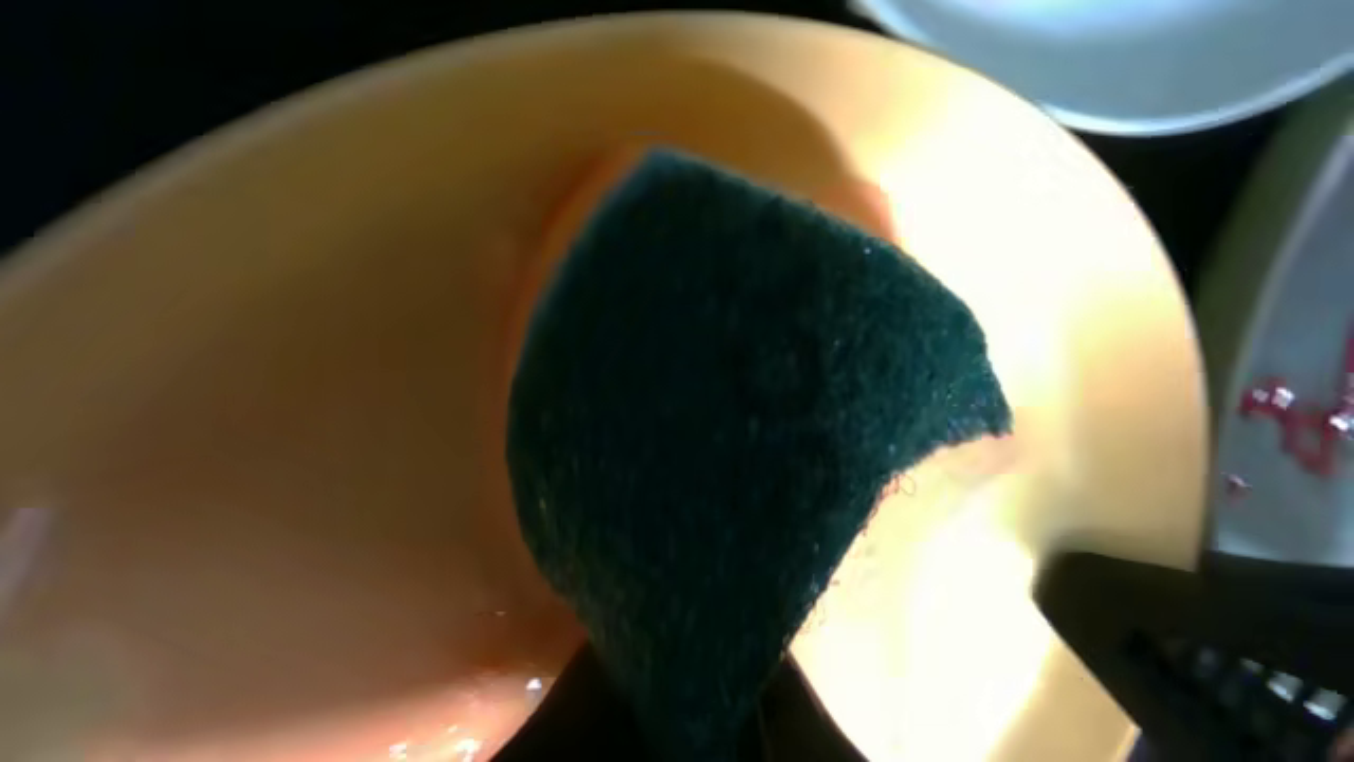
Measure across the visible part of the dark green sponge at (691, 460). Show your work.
True span ≈ 5.0 cm
Opposite edges: (575, 608), (868, 235)
Span in pixels = √((868 − 575)² + (608 − 235)²) = 474 px
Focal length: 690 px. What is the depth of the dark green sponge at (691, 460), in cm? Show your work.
Distance from the camera = focal length × true span ÷ span in pixels = 690 × 5.0 ÷ 474 = 7.3 cm
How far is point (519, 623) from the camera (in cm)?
9.4
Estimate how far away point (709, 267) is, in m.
0.071
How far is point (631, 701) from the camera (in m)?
0.066
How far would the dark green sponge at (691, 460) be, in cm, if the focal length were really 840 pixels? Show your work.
Distance from the camera = focal length × true span ÷ span in pixels = 840 × 5.0 ÷ 474 = 8.9 cm
